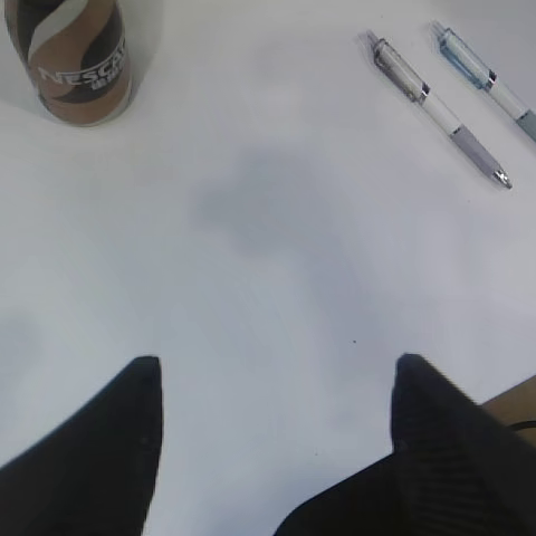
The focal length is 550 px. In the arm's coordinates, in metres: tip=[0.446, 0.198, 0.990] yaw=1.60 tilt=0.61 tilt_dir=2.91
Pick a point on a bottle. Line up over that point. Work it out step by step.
Bottle: at (70, 44)
Where the gripper would land: (208, 381)
Gap right in the picture: about -0.076 m
Gap up in the picture: about 0.159 m
Picture right, in the arm's axes = (cos(yaw), sin(yaw)) = (cos(1.60), sin(1.60)) = (-0.029, 1.000)
Picture up, in the arm's axes = (-sin(yaw), cos(yaw)) = (-1.000, -0.029)
Move = gap right * picture right + gap up * picture up = -0.076 * (-0.029, 1.000) + 0.159 * (-1.000, -0.029) = (-0.157, -0.081) m
Goal = tip + move = (0.446, 0.198) + (-0.157, -0.081) = (0.289, 0.117) m
Distance to move = sqrt((-0.157)^2 + (-0.081)^2) = 0.177 m
Already lined up (within 0.02 m)? 0.177 >= 0.02, so no
